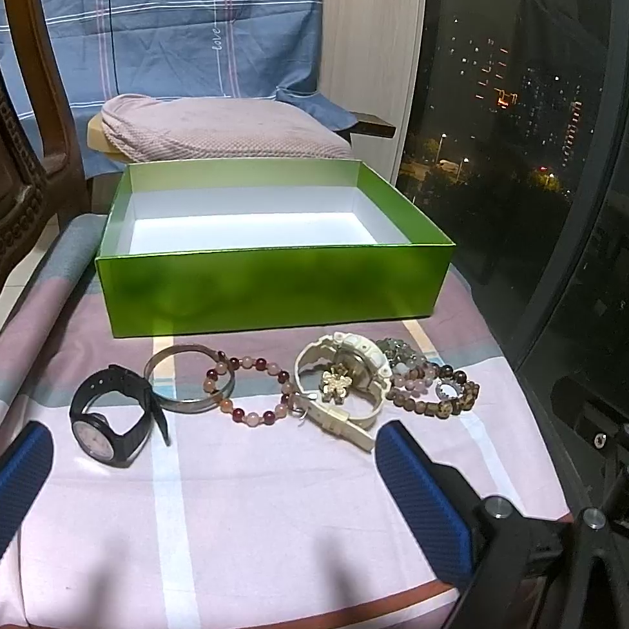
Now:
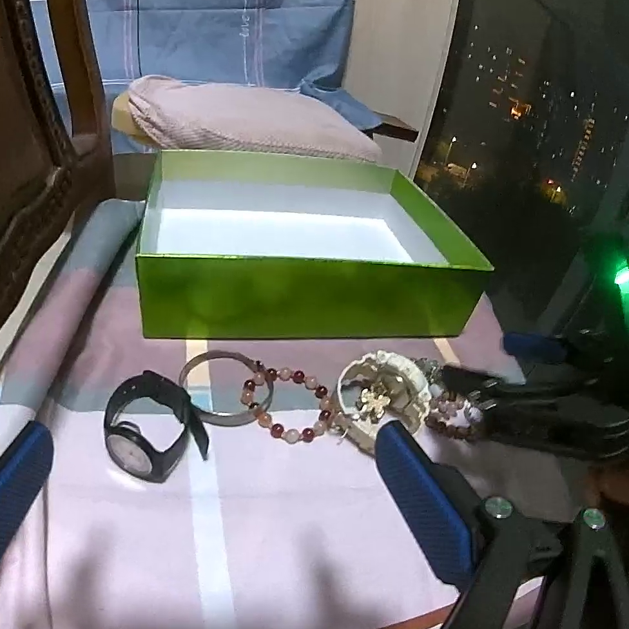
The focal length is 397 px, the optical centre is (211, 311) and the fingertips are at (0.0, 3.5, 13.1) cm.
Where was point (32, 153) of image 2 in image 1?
[1, 173]
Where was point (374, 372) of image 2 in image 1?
[333, 354]
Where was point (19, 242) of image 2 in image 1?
out of view
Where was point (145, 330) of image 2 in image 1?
[114, 330]
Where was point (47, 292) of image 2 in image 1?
[22, 302]
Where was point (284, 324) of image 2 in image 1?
[248, 316]
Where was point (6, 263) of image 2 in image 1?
out of view
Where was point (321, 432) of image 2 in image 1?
[282, 415]
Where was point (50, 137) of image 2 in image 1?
[18, 158]
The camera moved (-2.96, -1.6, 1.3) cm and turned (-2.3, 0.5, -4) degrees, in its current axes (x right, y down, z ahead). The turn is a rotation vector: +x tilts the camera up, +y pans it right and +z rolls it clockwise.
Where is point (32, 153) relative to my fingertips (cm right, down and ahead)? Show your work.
In image 1: (1, 173)
Lens distortion: too large to triangulate
Depth ≈ 23.6 cm
Right of the camera ≈ -12.2 cm
Down from the camera ≈ -10.8 cm
Offset = (right, down, depth) - fingertips = (-12.2, -10.8, 23.6) - (0.0, 3.5, 13.1) = (-12.2, -14.3, 10.5) cm
Would the fingertips close on that exact spot? no
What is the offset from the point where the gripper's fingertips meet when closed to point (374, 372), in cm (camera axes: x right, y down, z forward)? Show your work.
In image 1: (333, 354)
Lens distortion: too large to triangulate
Depth ≈ 24.0 cm
Right of the camera ≈ 10.6 cm
Down from the camera ≈ 4.0 cm
Offset = (right, down, depth) - fingertips = (10.6, 4.0, 24.0) - (0.0, 3.5, 13.1) = (10.6, 0.5, 10.9) cm
Would the fingertips close on that exact spot? no
